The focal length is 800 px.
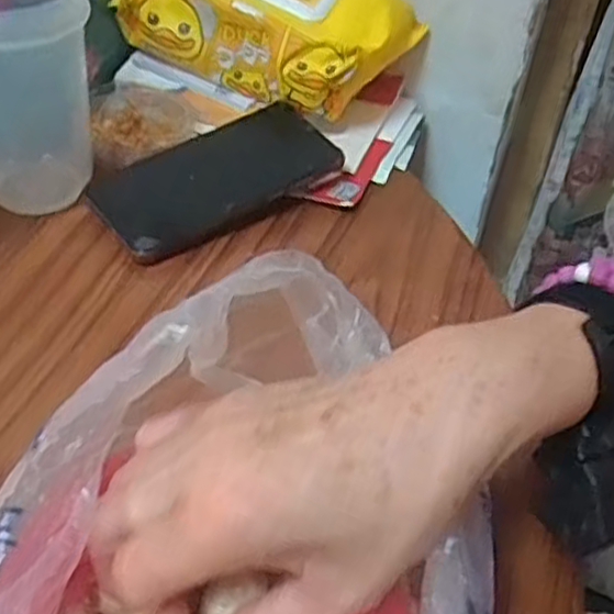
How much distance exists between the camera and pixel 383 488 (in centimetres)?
25.7

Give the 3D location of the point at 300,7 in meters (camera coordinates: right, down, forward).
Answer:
(-0.004, -0.208, 0.553)

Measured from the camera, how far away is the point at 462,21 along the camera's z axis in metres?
0.610

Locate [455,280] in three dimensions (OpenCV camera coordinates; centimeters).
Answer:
(9.1, -1.6, 48.8)

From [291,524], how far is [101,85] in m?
0.423

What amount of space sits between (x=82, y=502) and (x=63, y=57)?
11.49 inches

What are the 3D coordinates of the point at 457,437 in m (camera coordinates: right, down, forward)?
(0.050, 0.043, 0.264)

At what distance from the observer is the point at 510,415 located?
27.2 cm

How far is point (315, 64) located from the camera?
1.783 ft

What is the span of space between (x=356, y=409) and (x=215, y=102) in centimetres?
36.3

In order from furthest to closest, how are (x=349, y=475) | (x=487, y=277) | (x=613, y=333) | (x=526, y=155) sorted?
(x=526, y=155)
(x=487, y=277)
(x=613, y=333)
(x=349, y=475)

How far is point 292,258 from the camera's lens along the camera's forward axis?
0.997 feet

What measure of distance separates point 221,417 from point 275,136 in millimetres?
321

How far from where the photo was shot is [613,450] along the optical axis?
304 millimetres

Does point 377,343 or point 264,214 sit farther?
point 264,214

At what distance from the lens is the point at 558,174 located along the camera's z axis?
0.780m

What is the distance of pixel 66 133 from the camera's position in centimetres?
50.5

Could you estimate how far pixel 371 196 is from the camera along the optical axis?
55.4 cm

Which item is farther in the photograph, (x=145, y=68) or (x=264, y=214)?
(x=145, y=68)

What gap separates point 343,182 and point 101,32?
204 millimetres

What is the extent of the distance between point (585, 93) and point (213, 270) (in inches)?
17.28

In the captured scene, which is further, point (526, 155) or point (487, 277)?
point (526, 155)

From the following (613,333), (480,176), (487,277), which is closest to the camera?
(613,333)
